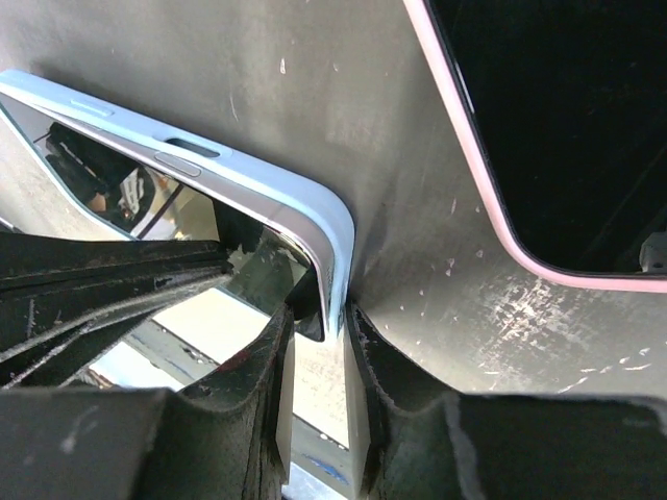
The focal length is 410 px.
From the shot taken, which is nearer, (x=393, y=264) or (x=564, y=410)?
(x=564, y=410)

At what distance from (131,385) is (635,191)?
728mm

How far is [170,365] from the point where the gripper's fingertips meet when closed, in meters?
0.292

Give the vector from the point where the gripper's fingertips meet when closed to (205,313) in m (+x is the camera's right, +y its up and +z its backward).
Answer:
(-0.072, -0.015, -0.092)

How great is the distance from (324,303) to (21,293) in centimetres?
7.6

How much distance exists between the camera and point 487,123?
0.066 metres

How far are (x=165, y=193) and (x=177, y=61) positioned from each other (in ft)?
0.146

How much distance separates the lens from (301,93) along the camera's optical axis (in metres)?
0.095

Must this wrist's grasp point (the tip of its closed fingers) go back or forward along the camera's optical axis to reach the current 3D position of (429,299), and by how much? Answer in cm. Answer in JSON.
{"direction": "back", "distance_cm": 2.7}

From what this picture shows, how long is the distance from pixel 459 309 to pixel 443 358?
3.0 centimetres

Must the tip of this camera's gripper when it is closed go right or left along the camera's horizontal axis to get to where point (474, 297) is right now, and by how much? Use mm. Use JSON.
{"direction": "right", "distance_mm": 42}

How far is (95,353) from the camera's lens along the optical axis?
0.434 ft

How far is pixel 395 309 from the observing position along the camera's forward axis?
0.444ft

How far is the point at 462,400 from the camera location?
0.034 meters

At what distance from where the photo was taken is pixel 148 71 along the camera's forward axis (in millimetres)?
119

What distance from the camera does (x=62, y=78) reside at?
0.483ft

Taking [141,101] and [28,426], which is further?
[141,101]

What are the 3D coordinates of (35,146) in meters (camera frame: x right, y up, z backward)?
(-0.124, 0.045, -0.168)

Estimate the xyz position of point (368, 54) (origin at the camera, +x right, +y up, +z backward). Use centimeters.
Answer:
(0.7, 3.9, -8.0)

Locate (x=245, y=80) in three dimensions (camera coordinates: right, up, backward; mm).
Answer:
(-22, 43, -102)

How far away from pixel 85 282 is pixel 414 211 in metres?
0.084

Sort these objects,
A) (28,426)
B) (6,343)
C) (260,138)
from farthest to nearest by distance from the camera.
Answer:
1. (260,138)
2. (6,343)
3. (28,426)

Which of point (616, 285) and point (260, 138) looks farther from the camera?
point (260, 138)

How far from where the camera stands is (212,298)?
21.8 cm

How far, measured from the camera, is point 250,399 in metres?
0.066

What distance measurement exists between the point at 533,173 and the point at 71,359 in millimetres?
140

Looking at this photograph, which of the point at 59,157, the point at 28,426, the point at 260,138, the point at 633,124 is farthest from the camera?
the point at 59,157
